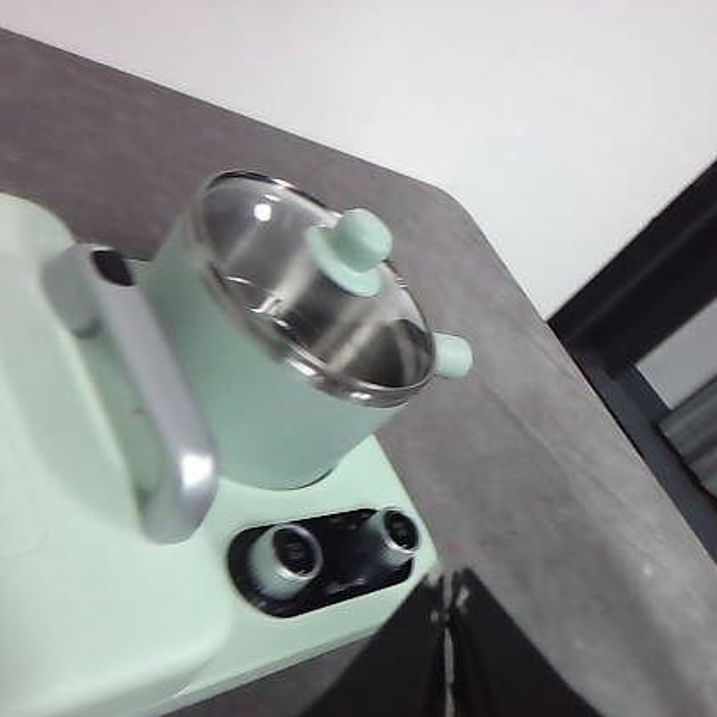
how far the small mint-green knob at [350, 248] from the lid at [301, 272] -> 28 mm
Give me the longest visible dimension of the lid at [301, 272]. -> 153 mm
